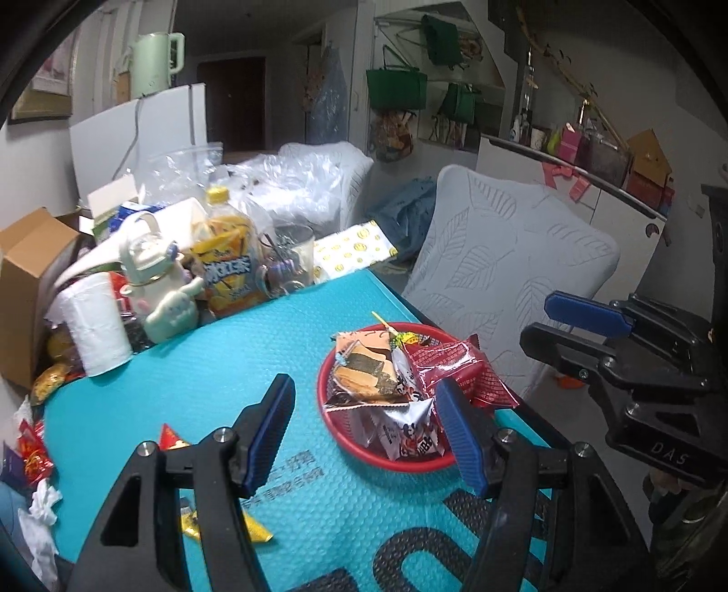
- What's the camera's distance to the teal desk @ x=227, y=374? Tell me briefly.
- Depth: 0.31 metres.
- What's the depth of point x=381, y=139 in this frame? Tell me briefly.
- The camera is 1.72 metres from point x=381, y=139.
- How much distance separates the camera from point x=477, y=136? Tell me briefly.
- The camera is 2.10 metres from point x=477, y=136.
